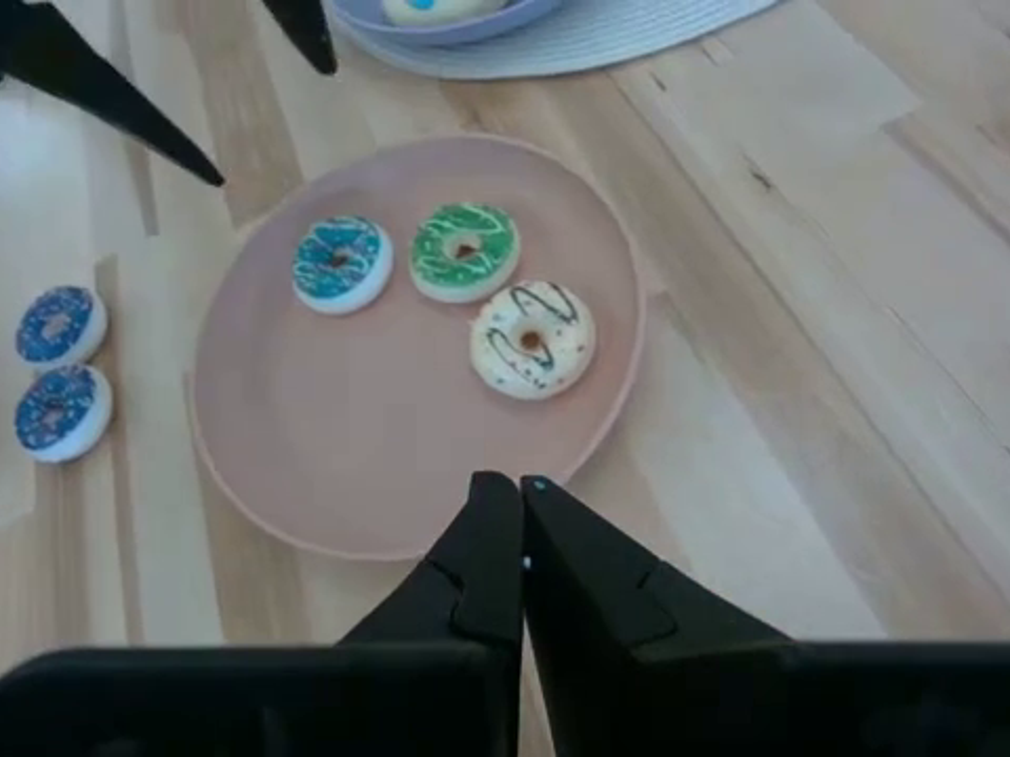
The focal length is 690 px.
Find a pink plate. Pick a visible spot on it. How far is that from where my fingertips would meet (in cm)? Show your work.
Where the fingertips would meet: pixel (518, 500), depth ≈ 10.9 cm
Pink plate: pixel (350, 417), depth ≈ 29.0 cm
Forward = object depth - fingertip depth = 29.0 - 10.9 = 18.1 cm
Right of the fingertips ≈ -5.4 cm
Down from the fingertips ≈ -0.5 cm
Distance = √(forward² + right² + down²) = √(18.1² + (-5.4)² + (-0.5)²) = 18.9 cm
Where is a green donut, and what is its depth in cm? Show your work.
Location: (466, 242)
Opposite edges: (411, 253), (518, 253)
Span in the image = 518 - 411 = 107 px
True span ≈ 4.6 cm
Depth = focal length × true span / span in the image = 690 × 4.6 / 107 = 29.7 cm
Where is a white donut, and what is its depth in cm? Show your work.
Location: (531, 348)
Opposite edges: (472, 340), (594, 340)
Span in the image = 594 - 472 = 122 px
True span ≈ 4.7 cm
Depth = focal length × true span / span in the image = 690 × 4.7 / 122 = 26.6 cm
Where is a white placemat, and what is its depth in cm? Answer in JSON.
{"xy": [598, 32], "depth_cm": 35.0}
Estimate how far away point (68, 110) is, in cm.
47.0
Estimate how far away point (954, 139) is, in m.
0.272
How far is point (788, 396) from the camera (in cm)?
24.9
